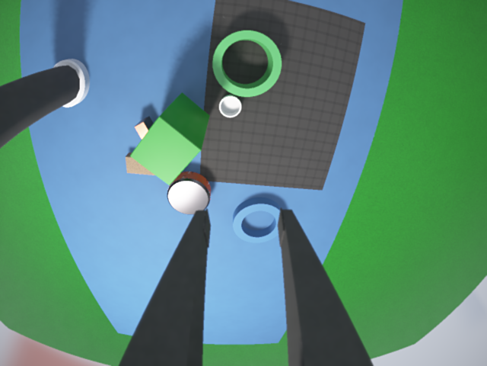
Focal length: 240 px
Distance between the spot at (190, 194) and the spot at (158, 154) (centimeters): 17.9
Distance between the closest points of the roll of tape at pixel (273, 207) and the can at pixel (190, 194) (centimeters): 6.4
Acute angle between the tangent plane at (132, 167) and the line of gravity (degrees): 90
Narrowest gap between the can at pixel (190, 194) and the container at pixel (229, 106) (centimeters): 12.9
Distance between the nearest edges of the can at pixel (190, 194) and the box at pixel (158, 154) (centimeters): 5.9
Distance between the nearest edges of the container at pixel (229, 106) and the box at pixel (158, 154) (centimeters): 2.3
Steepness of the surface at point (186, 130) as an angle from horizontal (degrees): 90
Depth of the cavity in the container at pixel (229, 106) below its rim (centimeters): 1.5
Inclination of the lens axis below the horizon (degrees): 58
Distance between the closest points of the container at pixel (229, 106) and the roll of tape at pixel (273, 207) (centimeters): 18.3
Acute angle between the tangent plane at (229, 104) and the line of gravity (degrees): 90
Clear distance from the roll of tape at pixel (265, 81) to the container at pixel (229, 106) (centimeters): 0.9
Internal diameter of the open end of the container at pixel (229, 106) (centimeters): 3.2
